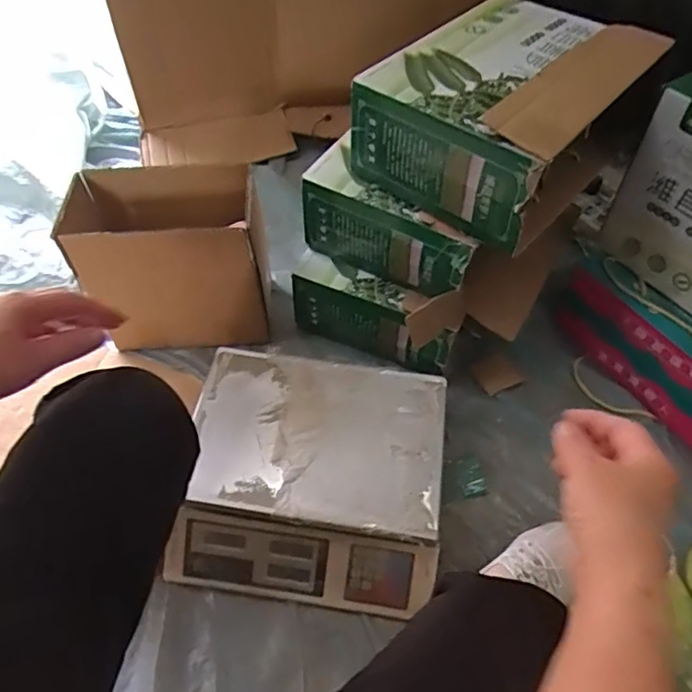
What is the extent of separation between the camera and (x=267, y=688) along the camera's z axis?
0.689 metres

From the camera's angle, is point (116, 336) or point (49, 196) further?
point (49, 196)

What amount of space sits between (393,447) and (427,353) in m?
0.186

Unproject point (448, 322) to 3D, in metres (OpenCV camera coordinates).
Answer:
(0.145, -0.033, 0.824)

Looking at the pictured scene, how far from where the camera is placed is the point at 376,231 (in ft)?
2.692

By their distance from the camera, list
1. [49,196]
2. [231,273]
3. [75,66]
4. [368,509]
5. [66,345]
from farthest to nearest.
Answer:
[75,66], [49,196], [231,273], [368,509], [66,345]

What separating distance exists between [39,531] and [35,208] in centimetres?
97.6

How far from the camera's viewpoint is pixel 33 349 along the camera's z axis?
39.1cm

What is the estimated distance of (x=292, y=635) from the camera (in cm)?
71.9

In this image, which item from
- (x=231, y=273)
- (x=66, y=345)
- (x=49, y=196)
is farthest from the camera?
(x=49, y=196)

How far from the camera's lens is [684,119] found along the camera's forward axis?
720 millimetres

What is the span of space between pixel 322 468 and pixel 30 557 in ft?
1.250

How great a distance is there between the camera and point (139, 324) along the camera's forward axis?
86.7 centimetres

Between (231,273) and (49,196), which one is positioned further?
(49,196)

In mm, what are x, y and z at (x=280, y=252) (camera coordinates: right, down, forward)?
(-127, -182, 1126)

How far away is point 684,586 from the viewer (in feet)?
2.375

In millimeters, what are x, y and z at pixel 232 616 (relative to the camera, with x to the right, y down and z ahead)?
(-141, 337, 733)

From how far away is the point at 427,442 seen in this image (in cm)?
76.3

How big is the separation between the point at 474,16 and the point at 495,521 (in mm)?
720

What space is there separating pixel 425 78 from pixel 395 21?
0.691 meters

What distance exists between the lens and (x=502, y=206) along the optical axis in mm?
664

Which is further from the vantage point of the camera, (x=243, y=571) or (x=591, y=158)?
(x=591, y=158)

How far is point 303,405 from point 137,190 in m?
0.430
